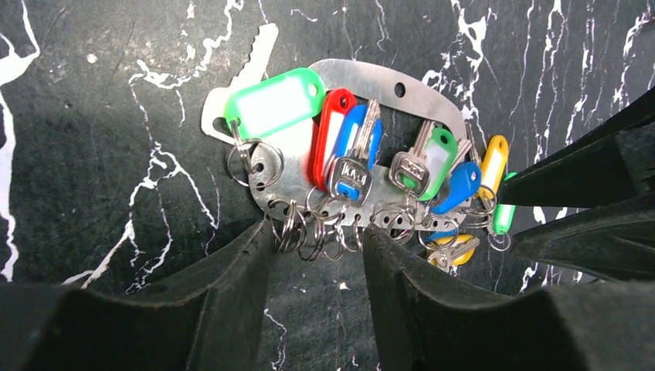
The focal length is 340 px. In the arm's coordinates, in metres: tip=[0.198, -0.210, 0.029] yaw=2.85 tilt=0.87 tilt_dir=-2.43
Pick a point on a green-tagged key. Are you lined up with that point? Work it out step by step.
Green-tagged key: at (503, 214)
Going straight down, the gripper lands at: (302, 222)
Error right in the image ≈ 0.172 m
Error up in the image ≈ -0.019 m, after correcting for the viewing angle (in raw pixels, the point is above the landing spot)
Image right, in the arm's axes = (cos(yaw), sin(yaw)) = (cos(2.85), sin(2.85)) = (-0.958, 0.287)
Image up, in the arm's axes = (-sin(yaw), cos(yaw)) = (-0.287, -0.958)
Move = error right · image right + error up · image up = 0.172 · (-0.958, 0.287) + (-0.019) · (-0.287, -0.958) = (-0.159, 0.068) m
Target = tip + move = (0.198, -0.210) + (-0.159, 0.068) = (0.039, -0.142) m
Distance to move = √((-0.159)² + 0.068²) = 0.173 m
Lined up (within 0.02 m)? 0.173 ≥ 0.02, so no
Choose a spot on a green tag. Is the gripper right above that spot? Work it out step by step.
Green tag: at (283, 100)
Going straight down, the gripper lands at: (302, 222)
Error right in the image ≈ -0.011 m
Error up in the image ≈ 0.055 m
Image right, in the arm's axes = (cos(yaw), sin(yaw)) = (cos(2.85), sin(2.85)) = (-0.958, 0.287)
Image up, in the arm's axes = (-sin(yaw), cos(yaw)) = (-0.287, -0.958)
Move = error right · image right + error up · image up = -0.011 · (-0.958, 0.287) + 0.055 · (-0.287, -0.958) = (-0.005, -0.056) m
Target = tip + move = (0.198, -0.210) + (-0.005, -0.056) = (0.193, -0.266) m
Distance to move = √((-0.005)² + (-0.056)²) = 0.056 m
Lined up (within 0.02 m)? 0.056 ≥ 0.02, so no
